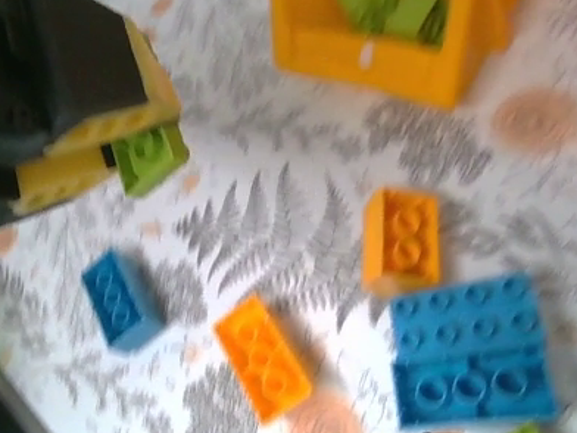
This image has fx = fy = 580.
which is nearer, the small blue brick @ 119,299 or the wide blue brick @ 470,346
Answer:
The wide blue brick.
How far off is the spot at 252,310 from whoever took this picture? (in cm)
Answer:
31 centimeters.
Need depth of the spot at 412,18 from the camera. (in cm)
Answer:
33 centimeters.
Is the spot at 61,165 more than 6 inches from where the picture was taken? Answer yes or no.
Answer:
Yes.
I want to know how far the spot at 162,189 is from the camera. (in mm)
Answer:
405 millimeters.
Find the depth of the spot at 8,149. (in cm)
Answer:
16 centimeters.
